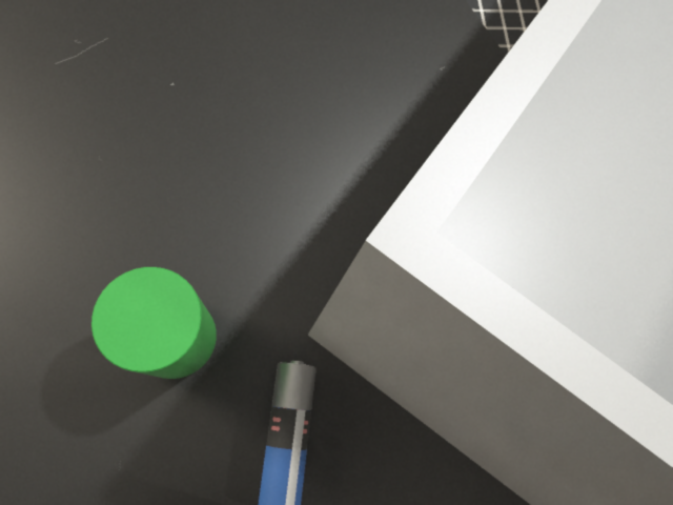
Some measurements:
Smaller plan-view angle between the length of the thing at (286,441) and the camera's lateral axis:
84 degrees
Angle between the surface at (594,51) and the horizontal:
0 degrees
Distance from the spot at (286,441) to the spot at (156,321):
6.2cm
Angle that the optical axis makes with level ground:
72 degrees
